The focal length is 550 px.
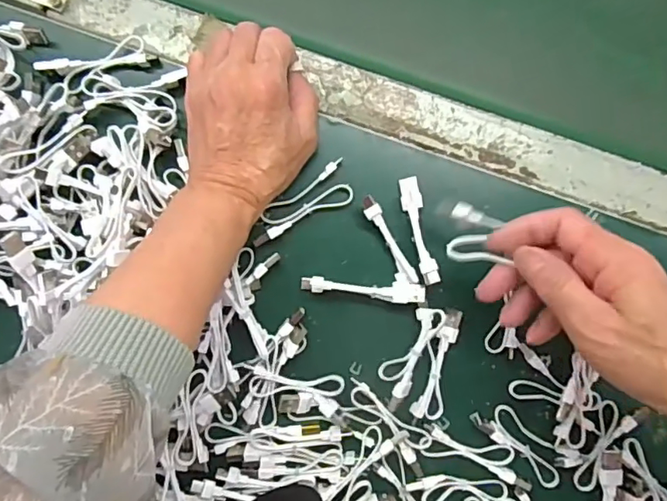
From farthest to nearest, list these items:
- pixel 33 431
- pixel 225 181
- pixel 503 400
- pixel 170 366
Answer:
pixel 503 400 > pixel 225 181 > pixel 170 366 > pixel 33 431

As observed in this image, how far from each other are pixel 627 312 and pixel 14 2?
0.44 meters

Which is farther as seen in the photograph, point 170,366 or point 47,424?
point 170,366

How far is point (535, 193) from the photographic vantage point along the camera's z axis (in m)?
0.39

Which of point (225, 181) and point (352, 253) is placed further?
point (352, 253)

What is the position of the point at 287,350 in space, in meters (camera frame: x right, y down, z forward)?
(-0.031, 0.068, 0.371)

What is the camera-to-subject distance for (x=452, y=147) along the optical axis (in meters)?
0.40

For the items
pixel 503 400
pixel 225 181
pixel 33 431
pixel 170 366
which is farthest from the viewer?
pixel 503 400

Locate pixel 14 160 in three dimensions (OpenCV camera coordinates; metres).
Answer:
(-0.214, -0.061, 0.369)

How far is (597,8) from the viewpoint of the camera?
43.0cm

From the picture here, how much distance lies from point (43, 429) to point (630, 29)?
18.38 inches

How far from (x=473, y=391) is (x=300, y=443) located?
0.409 feet

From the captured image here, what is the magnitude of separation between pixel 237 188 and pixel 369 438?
189 mm

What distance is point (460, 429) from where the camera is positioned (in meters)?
0.38

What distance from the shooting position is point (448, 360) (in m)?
0.39

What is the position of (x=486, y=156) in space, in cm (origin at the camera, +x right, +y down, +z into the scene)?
(11.1, -6.8, 39.7)

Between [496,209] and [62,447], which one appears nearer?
[62,447]

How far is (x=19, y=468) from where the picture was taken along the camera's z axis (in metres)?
0.19

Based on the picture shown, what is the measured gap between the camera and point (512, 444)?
0.38 metres

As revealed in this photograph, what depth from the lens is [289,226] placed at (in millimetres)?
381

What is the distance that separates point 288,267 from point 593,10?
1.024 feet

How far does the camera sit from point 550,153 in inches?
15.63

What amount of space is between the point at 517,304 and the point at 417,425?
0.12 meters
